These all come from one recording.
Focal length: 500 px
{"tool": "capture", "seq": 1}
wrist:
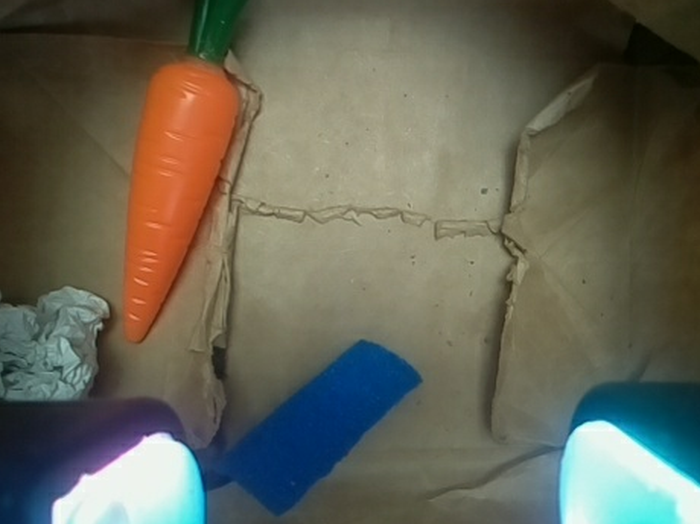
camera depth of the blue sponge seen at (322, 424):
17.0 centimetres
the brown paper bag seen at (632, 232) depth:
19.2 centimetres
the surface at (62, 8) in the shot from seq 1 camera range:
16.8 centimetres
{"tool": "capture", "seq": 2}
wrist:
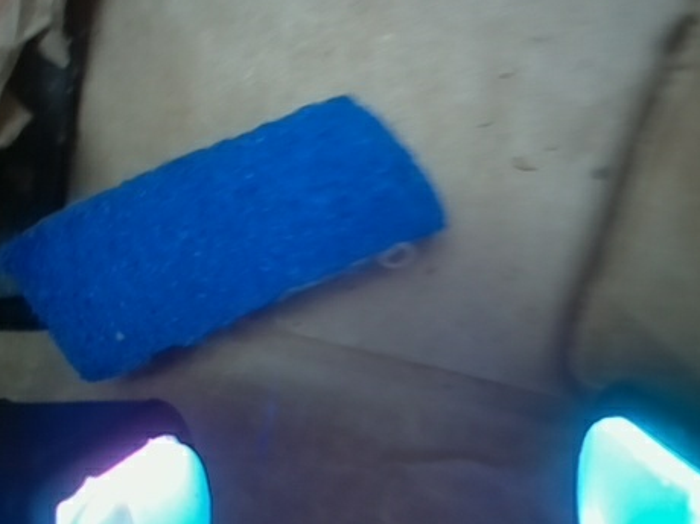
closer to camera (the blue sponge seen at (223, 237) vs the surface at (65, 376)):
the blue sponge seen at (223, 237)
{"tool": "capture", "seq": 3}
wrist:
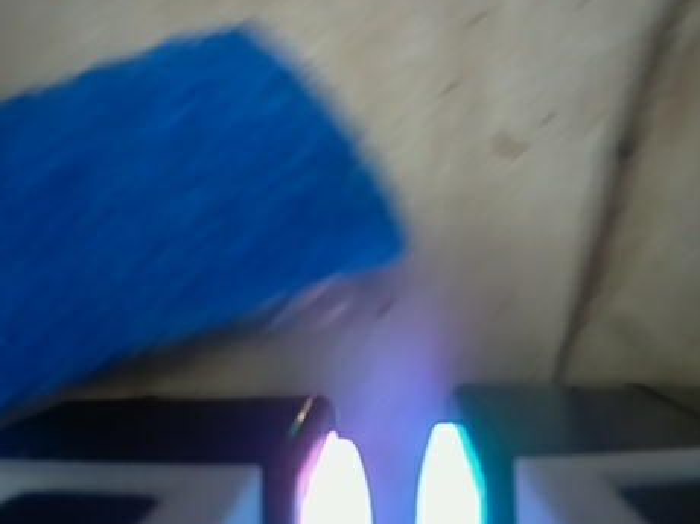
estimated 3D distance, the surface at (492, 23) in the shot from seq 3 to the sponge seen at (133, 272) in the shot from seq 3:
5.1 centimetres
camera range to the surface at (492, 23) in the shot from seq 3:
6.1 centimetres
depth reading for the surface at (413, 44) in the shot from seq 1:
18.5 centimetres
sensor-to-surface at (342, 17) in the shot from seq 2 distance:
9.0 centimetres
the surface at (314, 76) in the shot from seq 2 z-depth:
9.2 centimetres
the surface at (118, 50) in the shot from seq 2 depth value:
9.5 centimetres
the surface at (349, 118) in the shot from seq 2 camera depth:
7.8 centimetres
